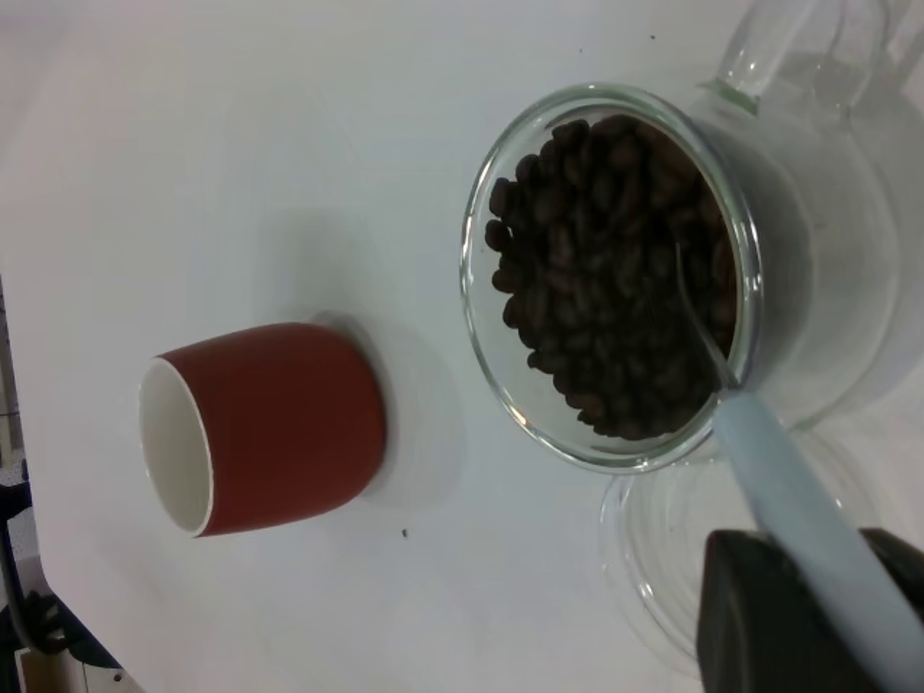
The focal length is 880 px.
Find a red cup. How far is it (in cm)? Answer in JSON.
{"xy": [264, 417], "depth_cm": 36.8}
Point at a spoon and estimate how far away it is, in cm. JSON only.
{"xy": [868, 609], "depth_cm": 11.2}
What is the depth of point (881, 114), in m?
0.220
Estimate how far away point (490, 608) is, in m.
0.376
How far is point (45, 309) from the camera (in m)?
0.805
